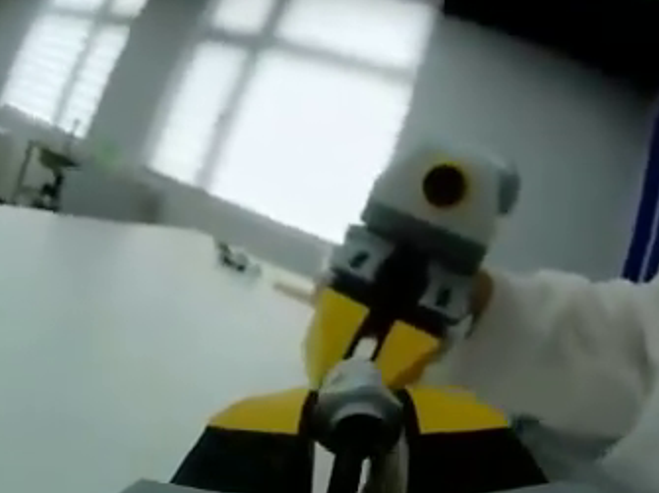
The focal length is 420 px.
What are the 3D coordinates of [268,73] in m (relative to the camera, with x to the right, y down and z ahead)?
(-0.413, -1.125, 2.551)

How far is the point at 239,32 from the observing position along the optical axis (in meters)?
2.58

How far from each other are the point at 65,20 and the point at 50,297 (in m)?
3.63

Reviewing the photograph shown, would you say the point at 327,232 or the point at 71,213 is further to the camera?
the point at 327,232

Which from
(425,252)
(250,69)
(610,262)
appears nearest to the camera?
(425,252)

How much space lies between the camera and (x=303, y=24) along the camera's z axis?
2.51 m

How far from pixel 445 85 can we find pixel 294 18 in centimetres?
112.5

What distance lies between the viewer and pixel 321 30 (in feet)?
8.16

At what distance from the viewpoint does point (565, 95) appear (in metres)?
2.22

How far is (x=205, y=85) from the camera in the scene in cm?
262.7

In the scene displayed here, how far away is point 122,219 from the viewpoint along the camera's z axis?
172.8 cm

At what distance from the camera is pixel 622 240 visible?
2171 mm

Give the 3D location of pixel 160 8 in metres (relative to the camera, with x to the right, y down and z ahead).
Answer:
(-1.365, -1.815, 2.686)

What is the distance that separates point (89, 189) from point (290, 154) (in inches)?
53.69

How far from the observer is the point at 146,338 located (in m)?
0.70

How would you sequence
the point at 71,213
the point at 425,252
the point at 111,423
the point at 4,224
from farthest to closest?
the point at 71,213
the point at 4,224
the point at 111,423
the point at 425,252

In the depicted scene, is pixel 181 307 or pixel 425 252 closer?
pixel 425 252

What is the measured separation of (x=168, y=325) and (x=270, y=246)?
5.839 ft

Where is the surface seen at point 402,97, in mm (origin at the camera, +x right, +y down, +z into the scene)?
(443, -913, 2413)

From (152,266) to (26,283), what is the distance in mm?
545

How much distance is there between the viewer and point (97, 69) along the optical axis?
278.6cm

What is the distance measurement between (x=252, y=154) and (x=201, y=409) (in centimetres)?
221.1
